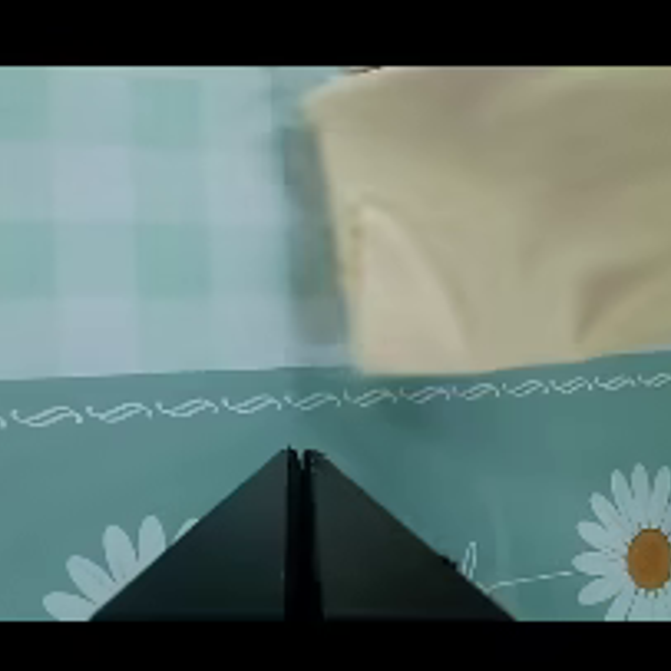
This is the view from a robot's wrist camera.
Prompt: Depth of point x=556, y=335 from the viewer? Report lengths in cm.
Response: 49.3 cm

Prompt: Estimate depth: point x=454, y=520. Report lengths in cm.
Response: 45.3 cm

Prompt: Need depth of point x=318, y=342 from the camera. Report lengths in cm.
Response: 43.6 cm

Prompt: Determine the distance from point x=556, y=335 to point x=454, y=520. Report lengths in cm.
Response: 13.2 cm

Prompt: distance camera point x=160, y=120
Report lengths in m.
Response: 0.419 m

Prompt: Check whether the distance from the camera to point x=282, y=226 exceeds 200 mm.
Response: yes

